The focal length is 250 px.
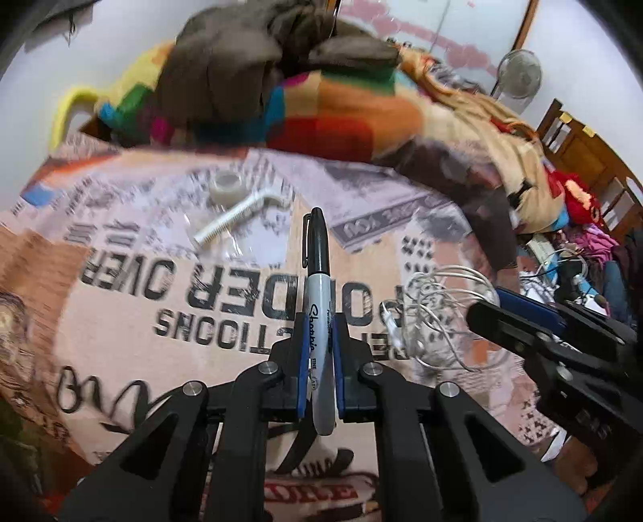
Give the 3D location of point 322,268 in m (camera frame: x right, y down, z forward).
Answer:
(0.000, 0.005, 0.134)

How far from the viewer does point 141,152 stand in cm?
27.9

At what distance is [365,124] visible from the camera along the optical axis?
0.351 meters

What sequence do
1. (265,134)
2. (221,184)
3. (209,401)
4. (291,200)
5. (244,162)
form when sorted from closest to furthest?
(209,401), (221,184), (291,200), (244,162), (265,134)

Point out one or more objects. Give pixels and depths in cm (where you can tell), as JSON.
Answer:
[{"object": "black-capped Sharpie marker", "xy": [318, 277], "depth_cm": 13.1}, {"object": "white bent straw", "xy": [231, 215], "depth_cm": 21.0}, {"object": "fan", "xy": [519, 76]}, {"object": "white tape roll", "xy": [227, 187], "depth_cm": 22.2}, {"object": "newspaper-print blanket", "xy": [141, 321], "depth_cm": 15.8}]

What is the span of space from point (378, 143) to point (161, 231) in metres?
0.331

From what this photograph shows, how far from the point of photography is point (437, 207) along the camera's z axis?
0.305 metres

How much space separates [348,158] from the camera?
37.6 centimetres

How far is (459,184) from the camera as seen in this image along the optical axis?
0.367 metres

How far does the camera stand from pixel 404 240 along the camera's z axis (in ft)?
0.842

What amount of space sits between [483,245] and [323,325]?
1.230 feet

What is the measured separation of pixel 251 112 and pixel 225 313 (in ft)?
0.857

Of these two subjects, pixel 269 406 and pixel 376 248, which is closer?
pixel 269 406

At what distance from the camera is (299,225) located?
241mm

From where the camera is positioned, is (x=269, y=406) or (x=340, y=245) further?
(x=340, y=245)

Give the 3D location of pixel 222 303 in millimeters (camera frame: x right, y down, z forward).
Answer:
(-80, 36, 183)

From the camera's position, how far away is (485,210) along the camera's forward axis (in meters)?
0.351

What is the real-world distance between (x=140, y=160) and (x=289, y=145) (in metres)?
0.241
